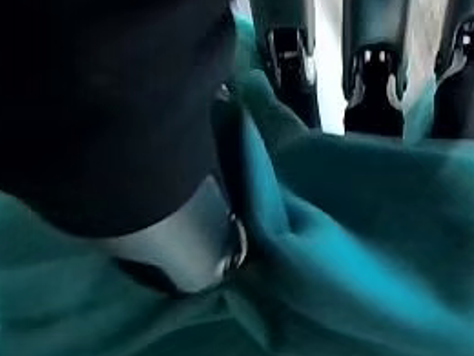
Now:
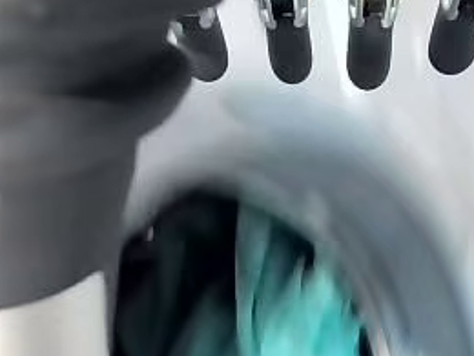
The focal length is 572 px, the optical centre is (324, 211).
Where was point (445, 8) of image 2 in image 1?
moved
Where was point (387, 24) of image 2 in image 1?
moved
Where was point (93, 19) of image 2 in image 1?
on the gripper
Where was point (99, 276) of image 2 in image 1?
on the gripper
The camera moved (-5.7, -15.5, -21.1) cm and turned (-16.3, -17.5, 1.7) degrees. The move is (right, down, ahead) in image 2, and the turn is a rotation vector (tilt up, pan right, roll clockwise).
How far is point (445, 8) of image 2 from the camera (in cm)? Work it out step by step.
Same point in image 1: it moved, so can't triangulate
Depth ≈ 15.4 cm
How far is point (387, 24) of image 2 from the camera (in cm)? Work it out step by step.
Same point in image 1: it moved, so can't triangulate
Depth ≈ 15.6 cm
